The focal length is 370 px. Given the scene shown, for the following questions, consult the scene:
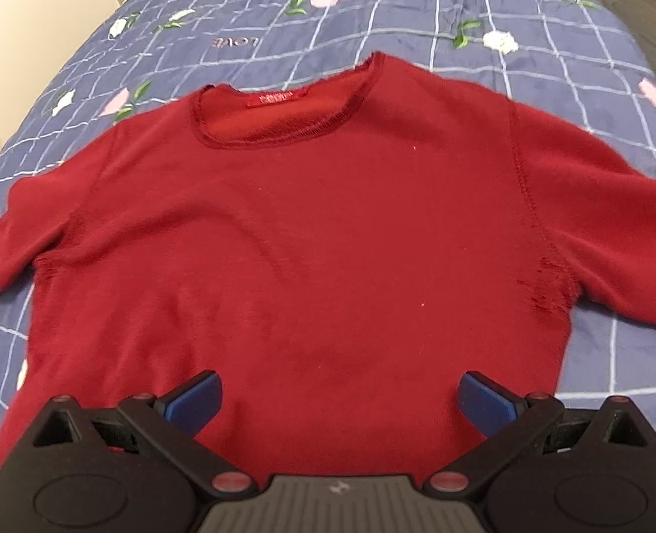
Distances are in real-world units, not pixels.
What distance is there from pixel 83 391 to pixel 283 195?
0.191 metres

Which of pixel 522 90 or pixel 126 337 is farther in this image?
pixel 522 90

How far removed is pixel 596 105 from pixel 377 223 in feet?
0.792

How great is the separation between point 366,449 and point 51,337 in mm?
251

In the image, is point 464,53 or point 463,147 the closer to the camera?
point 463,147

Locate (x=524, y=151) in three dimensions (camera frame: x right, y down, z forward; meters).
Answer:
(0.127, -0.077, 0.210)

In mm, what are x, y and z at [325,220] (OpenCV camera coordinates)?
(-1, -27, 222)

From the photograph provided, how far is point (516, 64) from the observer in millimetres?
277

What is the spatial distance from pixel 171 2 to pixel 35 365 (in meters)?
0.648

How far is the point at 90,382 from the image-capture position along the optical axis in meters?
0.202

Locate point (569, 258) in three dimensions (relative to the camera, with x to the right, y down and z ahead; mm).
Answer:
(137, -6, 179)

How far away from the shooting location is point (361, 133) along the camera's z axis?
0.244 meters

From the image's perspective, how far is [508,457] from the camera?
0.206ft

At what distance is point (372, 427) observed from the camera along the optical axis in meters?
0.167

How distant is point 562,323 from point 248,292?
179mm

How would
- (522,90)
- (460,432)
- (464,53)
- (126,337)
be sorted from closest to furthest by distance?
1. (460,432)
2. (126,337)
3. (522,90)
4. (464,53)

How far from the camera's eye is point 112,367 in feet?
0.676

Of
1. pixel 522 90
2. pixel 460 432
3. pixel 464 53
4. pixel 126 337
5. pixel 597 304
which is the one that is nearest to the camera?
pixel 460 432

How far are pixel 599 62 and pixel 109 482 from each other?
18.20 inches

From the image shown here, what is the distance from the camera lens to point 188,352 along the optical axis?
0.204 metres

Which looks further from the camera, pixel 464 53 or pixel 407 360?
pixel 464 53

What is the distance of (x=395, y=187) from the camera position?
0.724 feet

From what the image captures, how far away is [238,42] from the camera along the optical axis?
0.384m
